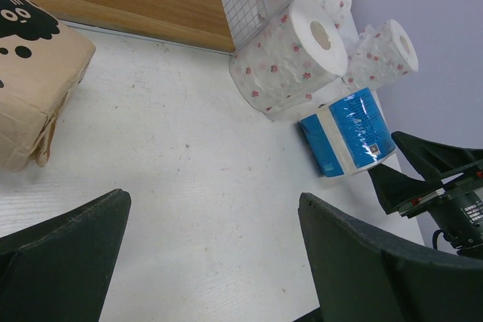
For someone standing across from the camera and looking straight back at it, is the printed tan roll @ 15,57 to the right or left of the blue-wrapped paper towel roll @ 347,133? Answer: Right.
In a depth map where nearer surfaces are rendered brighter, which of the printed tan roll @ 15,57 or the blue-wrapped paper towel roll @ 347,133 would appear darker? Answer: The blue-wrapped paper towel roll.
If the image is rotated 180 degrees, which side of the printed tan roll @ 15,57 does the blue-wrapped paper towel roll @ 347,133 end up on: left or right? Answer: Left.
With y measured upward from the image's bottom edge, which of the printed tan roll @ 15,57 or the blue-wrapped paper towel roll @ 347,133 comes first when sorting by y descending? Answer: The printed tan roll.
